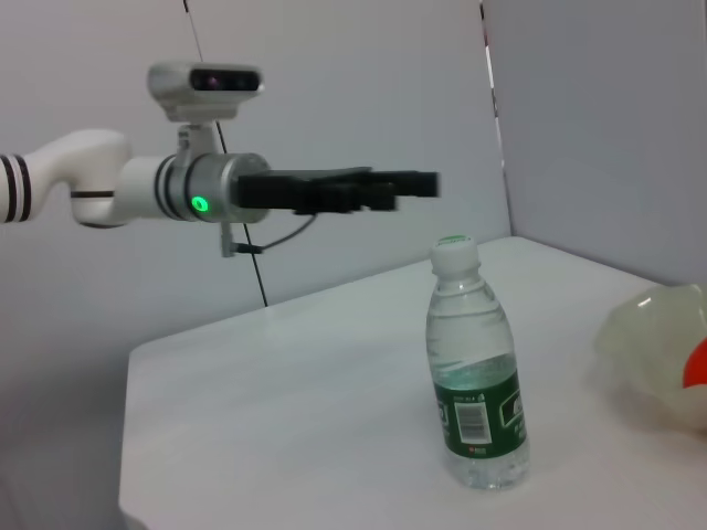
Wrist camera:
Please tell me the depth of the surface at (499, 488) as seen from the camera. around 18.6 inches
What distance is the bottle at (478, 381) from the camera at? around 17.4 inches
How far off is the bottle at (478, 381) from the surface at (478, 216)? around 24.5 inches
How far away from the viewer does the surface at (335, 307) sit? around 35.4 inches
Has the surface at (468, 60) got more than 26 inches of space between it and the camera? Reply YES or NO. YES
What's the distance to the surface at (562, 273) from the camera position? around 33.5 inches
